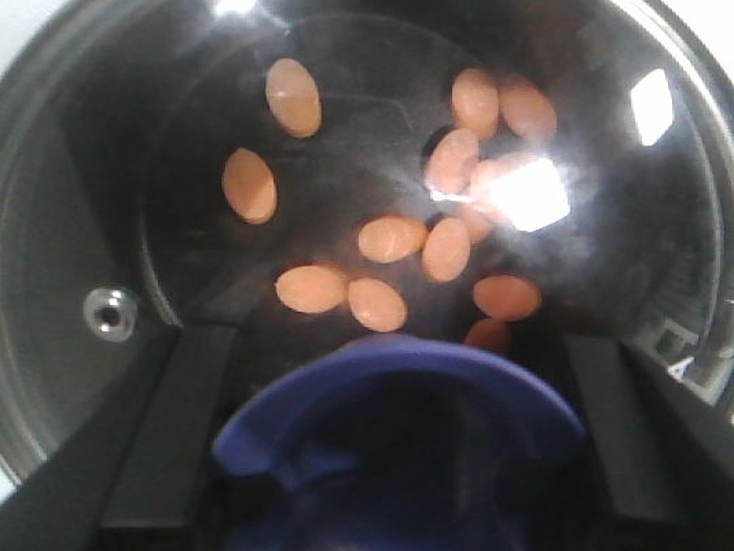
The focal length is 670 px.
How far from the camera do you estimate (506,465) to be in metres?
0.09

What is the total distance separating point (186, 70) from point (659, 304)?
0.568 ft

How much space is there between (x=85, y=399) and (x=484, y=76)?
0.16 meters

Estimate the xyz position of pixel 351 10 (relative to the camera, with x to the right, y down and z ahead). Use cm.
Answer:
(-0.5, -8.6, 21.4)

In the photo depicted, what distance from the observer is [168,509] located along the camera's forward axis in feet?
0.25

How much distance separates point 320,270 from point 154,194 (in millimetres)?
62

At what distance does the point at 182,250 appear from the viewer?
0.772ft

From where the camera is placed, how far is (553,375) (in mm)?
105

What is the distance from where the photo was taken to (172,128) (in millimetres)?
222

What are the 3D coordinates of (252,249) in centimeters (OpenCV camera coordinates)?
(-4.0, -0.9, 23.9)

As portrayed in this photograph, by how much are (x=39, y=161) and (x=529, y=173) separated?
0.16 meters

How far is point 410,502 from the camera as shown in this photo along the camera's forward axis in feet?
0.31

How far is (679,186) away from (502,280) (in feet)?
0.23

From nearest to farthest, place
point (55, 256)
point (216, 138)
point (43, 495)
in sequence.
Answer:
point (43, 495), point (55, 256), point (216, 138)

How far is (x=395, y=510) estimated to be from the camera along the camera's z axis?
0.10m

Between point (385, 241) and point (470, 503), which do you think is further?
point (385, 241)

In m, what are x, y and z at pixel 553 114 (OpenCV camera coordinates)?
(0.064, -0.055, 0.225)

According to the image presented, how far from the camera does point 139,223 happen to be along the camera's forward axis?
0.751 ft

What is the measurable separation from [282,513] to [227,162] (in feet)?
0.51

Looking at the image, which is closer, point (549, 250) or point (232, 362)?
point (232, 362)

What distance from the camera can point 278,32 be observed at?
0.22 m

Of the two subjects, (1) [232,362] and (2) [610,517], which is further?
(1) [232,362]

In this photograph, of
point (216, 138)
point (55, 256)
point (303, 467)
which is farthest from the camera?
point (216, 138)
